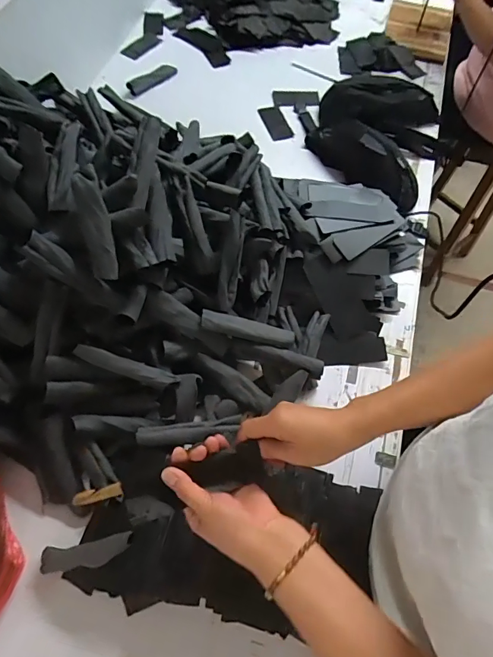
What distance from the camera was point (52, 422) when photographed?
0.577 meters

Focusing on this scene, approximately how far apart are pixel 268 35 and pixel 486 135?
26.53 inches

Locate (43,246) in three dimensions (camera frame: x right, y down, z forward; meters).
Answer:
(-0.250, -0.100, 0.500)

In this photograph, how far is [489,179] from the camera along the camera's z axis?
1504 mm

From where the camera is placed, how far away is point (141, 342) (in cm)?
61.4

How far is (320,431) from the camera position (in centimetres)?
42.6

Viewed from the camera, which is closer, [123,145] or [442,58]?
[123,145]

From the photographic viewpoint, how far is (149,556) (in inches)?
20.38

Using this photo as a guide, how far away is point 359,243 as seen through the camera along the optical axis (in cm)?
73.6

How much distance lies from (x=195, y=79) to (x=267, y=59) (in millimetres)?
202

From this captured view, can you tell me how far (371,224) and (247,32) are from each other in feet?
2.347

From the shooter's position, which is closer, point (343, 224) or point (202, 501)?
point (202, 501)

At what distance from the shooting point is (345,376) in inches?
27.54

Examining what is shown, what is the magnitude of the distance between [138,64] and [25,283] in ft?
2.805

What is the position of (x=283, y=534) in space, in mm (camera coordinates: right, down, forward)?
(36, 200, 395)

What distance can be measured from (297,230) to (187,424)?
37.9 centimetres

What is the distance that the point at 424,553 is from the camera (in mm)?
286

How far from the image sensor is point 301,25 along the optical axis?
1.116 meters

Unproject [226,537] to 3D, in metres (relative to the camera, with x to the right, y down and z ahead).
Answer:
(-0.019, 0.204, 0.397)

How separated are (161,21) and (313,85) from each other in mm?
486

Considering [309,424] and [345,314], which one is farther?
[345,314]

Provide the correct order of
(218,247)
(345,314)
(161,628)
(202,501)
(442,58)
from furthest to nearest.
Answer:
(442,58), (345,314), (218,247), (161,628), (202,501)

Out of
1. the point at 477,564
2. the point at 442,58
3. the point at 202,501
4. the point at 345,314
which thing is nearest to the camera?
the point at 477,564
